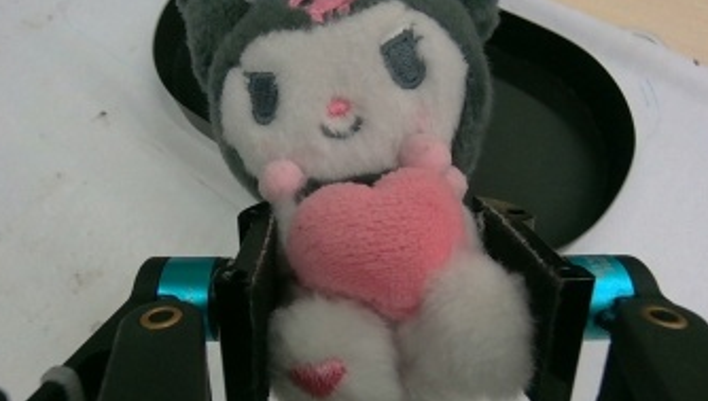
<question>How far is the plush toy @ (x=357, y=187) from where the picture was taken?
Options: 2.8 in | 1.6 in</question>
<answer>2.8 in</answer>
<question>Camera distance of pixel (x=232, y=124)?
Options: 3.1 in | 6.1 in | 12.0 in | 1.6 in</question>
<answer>3.1 in</answer>
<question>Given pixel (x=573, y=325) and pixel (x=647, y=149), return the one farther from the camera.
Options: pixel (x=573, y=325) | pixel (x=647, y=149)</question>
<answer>pixel (x=647, y=149)</answer>
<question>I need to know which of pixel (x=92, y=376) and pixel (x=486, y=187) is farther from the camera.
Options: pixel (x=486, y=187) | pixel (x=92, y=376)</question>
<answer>pixel (x=486, y=187)</answer>
